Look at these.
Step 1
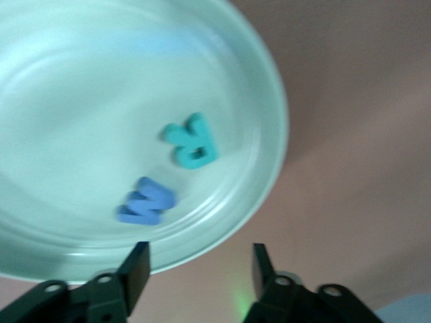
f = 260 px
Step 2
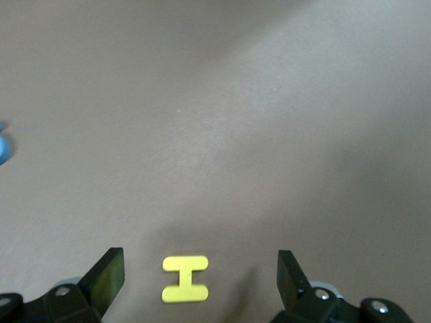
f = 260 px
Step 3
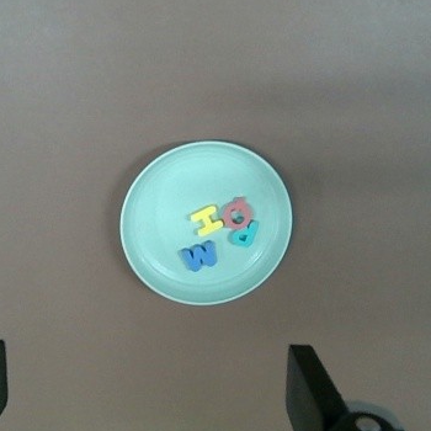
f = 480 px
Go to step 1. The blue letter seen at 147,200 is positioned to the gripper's left.
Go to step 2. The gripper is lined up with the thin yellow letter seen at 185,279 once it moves 0.5 in left and 0.8 in down.
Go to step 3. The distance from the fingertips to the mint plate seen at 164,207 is 15.8 in.
